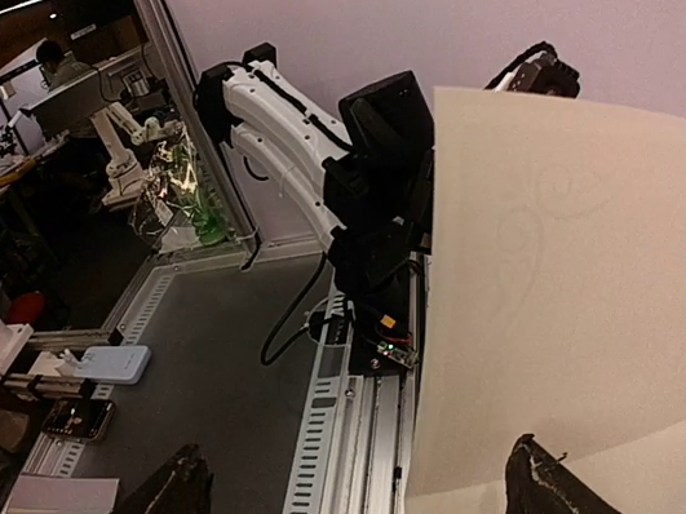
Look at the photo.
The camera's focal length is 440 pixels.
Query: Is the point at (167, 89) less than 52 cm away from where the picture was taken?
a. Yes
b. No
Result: b
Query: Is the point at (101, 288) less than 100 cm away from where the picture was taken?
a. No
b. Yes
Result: a
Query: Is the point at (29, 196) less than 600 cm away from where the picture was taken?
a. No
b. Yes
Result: b
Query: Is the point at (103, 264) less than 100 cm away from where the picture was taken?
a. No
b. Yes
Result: a
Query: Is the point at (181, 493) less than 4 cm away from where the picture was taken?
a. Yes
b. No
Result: b
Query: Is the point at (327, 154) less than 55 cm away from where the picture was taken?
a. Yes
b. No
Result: a
